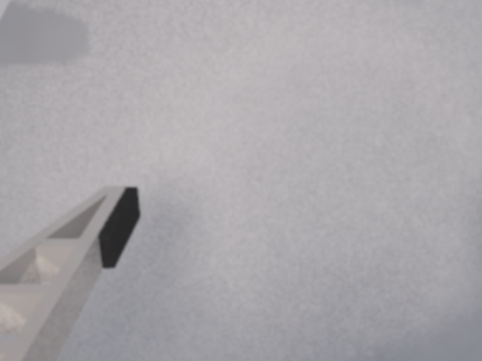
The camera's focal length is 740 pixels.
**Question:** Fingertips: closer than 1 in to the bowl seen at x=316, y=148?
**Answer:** nope

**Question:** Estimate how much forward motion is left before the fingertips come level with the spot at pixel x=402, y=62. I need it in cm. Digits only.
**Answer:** 6.2

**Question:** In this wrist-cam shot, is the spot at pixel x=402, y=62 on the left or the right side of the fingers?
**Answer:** right

